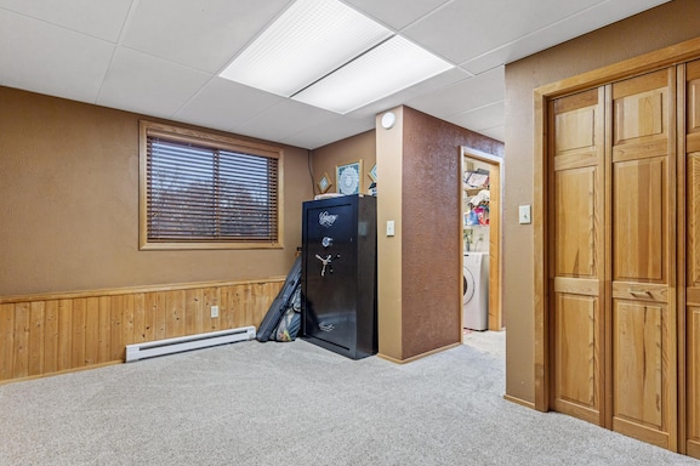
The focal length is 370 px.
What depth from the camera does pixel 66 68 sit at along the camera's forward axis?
2574 millimetres

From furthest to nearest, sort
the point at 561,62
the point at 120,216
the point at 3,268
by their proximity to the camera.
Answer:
1. the point at 120,216
2. the point at 3,268
3. the point at 561,62

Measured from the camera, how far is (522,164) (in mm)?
2468

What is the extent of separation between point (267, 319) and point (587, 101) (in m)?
3.48

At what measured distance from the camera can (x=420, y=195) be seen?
3.44m

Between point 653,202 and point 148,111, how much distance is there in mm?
3905

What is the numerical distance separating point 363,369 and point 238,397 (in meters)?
1.04

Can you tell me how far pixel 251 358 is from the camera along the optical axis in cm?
342

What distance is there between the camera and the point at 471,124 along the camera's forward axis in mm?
3803

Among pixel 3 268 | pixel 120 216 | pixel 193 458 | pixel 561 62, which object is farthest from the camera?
pixel 120 216

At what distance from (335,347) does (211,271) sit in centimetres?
155

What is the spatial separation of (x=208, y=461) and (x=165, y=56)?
2405 millimetres

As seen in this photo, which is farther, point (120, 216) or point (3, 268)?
point (120, 216)

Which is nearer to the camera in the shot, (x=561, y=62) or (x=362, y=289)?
(x=561, y=62)

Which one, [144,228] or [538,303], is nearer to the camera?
[538,303]

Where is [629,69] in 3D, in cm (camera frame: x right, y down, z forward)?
(152, -89, 203)

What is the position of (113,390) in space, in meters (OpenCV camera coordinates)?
(-1.72, 1.14, 2.69)

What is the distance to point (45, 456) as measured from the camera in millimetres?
1840

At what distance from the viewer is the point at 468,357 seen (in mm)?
3463

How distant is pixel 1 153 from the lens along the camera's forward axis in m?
2.90

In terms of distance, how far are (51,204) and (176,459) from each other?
98.0 inches

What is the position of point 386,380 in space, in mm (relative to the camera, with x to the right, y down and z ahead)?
(278, 1134, 2868)

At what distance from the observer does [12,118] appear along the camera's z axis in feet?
9.62
